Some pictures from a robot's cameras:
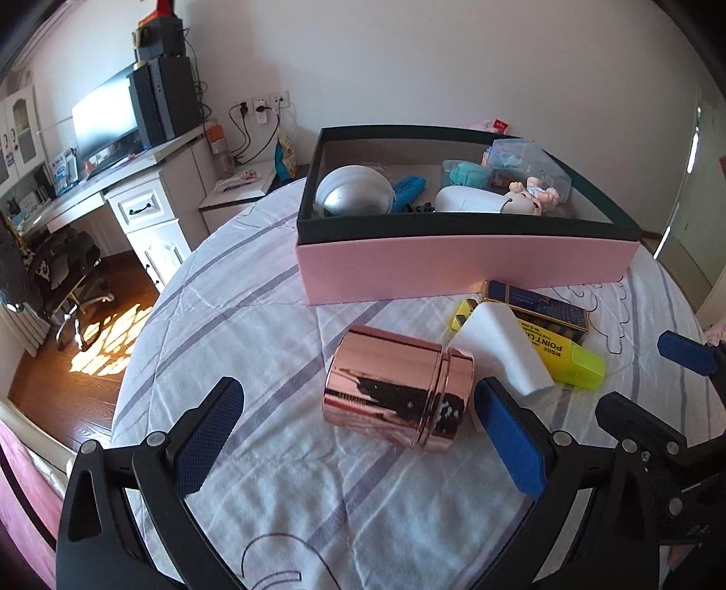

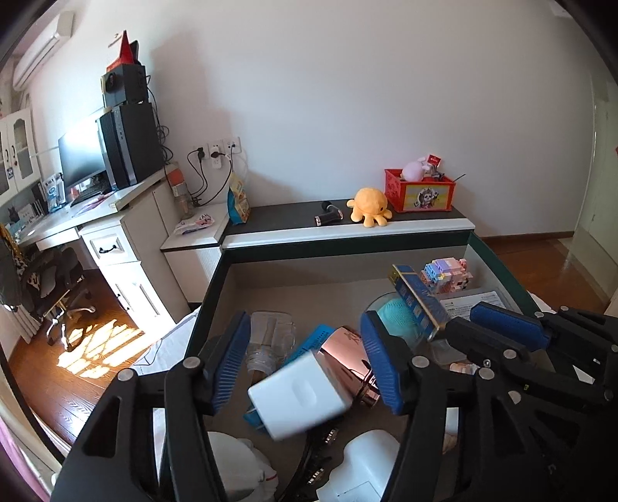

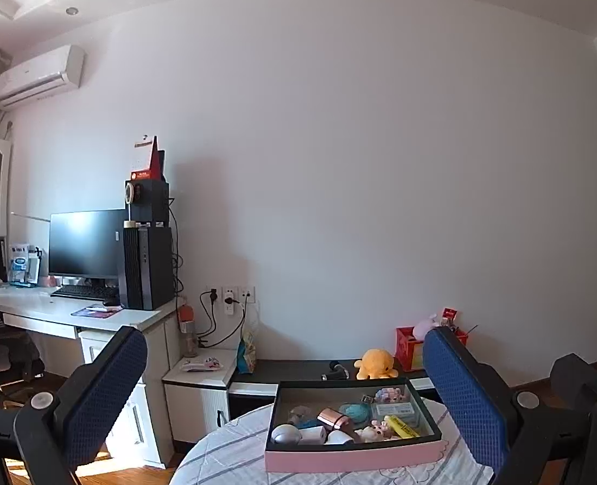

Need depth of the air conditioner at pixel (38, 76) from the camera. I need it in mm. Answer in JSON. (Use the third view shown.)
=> {"result_mm": 1504}
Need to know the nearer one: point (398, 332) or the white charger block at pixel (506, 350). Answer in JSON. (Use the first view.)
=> {"result": "white charger block at pixel (506, 350)"}
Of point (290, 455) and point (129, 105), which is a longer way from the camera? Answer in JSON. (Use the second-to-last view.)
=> {"result": "point (129, 105)"}
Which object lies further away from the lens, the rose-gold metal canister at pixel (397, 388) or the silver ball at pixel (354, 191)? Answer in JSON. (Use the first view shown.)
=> {"result": "silver ball"}
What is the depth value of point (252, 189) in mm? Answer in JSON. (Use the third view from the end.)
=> {"result_mm": 968}
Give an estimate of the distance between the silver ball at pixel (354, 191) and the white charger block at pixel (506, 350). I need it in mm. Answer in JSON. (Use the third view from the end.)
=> {"result_mm": 116}
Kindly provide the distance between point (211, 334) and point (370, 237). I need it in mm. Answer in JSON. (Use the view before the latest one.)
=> {"result_mm": 173}
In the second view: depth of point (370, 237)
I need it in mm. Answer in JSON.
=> {"result_mm": 233}
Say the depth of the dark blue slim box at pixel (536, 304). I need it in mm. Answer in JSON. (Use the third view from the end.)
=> {"result_mm": 148}
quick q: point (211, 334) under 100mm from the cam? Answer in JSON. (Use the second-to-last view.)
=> {"result": false}
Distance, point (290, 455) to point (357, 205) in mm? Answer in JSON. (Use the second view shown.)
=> {"result_mm": 979}
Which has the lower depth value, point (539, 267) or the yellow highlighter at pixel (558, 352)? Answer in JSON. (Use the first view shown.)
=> {"result": "yellow highlighter at pixel (558, 352)"}
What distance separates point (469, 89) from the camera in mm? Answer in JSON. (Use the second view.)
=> {"result_mm": 861}
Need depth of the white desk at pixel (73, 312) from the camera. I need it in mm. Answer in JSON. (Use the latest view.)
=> {"result_mm": 1220}
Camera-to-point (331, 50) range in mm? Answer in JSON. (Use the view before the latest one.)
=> {"result_mm": 813}
